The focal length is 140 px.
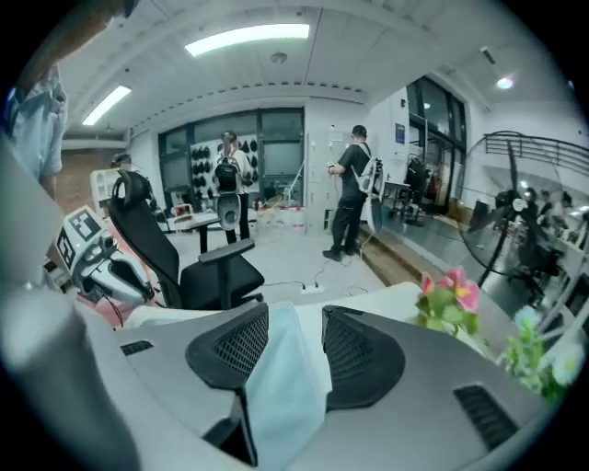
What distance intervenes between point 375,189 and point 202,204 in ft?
11.418

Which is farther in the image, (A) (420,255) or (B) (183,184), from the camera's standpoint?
(B) (183,184)

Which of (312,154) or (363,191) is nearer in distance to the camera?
(363,191)

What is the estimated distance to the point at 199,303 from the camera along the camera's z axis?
0.579 metres

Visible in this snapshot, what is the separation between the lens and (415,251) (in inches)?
59.71

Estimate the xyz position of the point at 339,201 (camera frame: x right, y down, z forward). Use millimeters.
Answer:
(539, -461, 1653)

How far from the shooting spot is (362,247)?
1.873 m

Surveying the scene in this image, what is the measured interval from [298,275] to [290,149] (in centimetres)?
254.1

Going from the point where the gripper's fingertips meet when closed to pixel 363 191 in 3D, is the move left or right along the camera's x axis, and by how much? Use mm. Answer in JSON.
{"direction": "right", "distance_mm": 754}

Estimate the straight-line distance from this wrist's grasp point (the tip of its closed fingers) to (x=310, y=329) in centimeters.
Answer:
15.3

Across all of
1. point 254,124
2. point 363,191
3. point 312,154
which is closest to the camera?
point 363,191

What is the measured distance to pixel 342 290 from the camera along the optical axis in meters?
1.273

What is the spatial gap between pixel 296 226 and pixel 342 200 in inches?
42.66

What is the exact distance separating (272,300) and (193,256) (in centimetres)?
164.1

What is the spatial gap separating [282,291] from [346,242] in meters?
1.095

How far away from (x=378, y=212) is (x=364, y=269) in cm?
70.4

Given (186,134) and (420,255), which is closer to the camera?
(420,255)

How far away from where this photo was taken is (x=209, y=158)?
254.8cm

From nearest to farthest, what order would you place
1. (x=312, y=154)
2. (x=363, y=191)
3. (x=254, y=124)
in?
(x=363, y=191) < (x=312, y=154) < (x=254, y=124)

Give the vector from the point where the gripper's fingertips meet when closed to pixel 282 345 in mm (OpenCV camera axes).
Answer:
(-15, 115, 81)

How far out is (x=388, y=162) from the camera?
2448mm

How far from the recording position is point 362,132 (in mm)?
1266

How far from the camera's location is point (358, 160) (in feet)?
4.245

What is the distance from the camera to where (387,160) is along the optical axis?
7.972ft

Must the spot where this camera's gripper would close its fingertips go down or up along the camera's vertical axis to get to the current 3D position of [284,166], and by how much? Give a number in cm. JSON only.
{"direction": "up", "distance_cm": 159.5}

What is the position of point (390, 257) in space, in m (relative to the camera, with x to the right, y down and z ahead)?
(1.244, 0.237, 1.611)

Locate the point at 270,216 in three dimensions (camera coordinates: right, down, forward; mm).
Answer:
(-479, -419, 2556)
